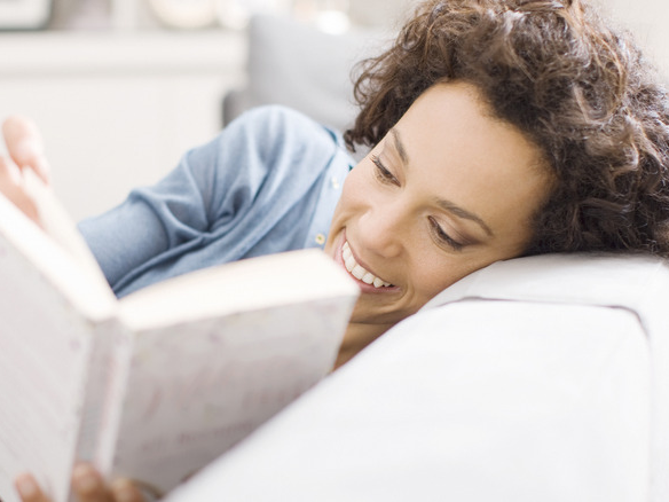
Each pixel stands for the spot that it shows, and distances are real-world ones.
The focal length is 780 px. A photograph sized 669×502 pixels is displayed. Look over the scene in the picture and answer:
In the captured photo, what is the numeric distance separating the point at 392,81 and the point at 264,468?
77 centimetres

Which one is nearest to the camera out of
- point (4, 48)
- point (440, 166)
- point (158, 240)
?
point (440, 166)

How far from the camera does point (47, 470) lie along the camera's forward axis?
1.52 feet

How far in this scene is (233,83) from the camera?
2.87 m

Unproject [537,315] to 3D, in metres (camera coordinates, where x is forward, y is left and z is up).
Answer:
(0.57, -0.15, -0.05)

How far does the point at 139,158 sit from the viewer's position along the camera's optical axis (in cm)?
289

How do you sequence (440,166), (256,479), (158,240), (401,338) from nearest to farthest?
1. (256,479)
2. (401,338)
3. (440,166)
4. (158,240)

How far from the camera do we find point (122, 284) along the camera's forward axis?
42.4 inches

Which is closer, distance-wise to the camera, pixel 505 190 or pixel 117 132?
pixel 505 190

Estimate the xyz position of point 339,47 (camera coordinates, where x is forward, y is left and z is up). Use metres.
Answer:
(1.68, -0.01, 0.44)

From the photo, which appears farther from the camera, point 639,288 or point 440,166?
point 440,166

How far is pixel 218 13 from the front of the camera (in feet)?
9.60

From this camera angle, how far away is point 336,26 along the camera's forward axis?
2.67 meters

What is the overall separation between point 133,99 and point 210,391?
99.3 inches

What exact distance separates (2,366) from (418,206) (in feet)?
1.53

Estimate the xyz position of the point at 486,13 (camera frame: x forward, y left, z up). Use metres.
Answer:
(0.89, -0.17, 0.27)

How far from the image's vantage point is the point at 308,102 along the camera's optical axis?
1.67 meters

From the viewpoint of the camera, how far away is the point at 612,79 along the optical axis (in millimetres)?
808

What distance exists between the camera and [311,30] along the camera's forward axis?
170cm

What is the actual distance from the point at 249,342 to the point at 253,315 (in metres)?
0.03

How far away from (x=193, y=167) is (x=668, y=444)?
776 millimetres

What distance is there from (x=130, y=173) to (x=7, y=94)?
1.59 ft

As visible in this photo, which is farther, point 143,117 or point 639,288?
point 143,117
